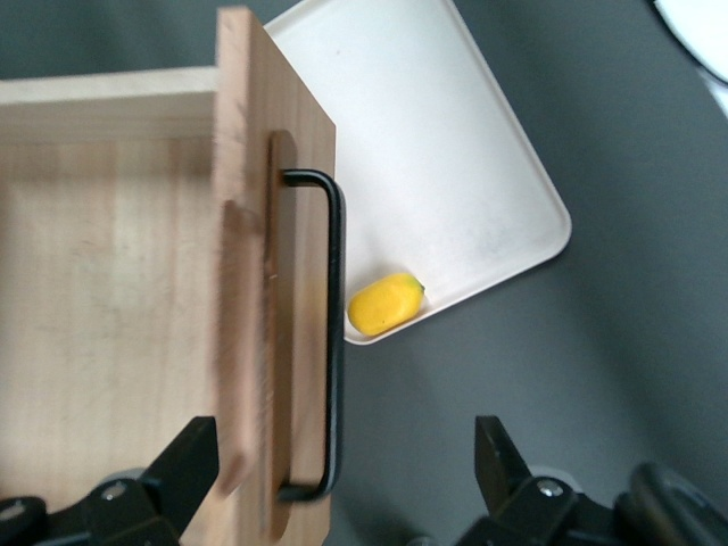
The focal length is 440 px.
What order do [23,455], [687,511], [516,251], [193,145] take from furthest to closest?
[516,251] > [23,455] > [193,145] > [687,511]

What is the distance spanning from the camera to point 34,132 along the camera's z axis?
306mm

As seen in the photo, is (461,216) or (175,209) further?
(461,216)

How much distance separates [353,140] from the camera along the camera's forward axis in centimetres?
49.0

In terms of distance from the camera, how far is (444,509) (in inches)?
18.42

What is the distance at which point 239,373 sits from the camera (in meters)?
0.19

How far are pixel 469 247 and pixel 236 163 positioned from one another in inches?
12.40

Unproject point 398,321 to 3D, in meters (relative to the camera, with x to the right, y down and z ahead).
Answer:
(0.029, 0.048, 0.437)

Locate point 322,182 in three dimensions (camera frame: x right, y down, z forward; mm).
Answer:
(-23, -45, 219)

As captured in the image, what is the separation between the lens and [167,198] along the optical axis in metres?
0.31

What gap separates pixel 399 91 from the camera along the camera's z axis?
479mm

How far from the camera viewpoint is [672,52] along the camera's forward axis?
1.382ft

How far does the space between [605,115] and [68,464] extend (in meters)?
0.56

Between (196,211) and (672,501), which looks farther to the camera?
(196,211)

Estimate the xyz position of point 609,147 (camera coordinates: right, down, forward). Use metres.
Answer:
(0.239, -0.126, 0.433)

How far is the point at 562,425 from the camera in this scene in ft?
1.45

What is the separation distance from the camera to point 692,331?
1.367 feet

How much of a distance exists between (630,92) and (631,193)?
3.95 inches

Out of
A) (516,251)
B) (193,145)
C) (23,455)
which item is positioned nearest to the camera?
(193,145)

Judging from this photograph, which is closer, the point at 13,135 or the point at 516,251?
the point at 13,135

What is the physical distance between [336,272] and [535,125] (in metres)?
0.33

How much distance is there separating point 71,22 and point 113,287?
484mm

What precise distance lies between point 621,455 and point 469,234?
0.27m
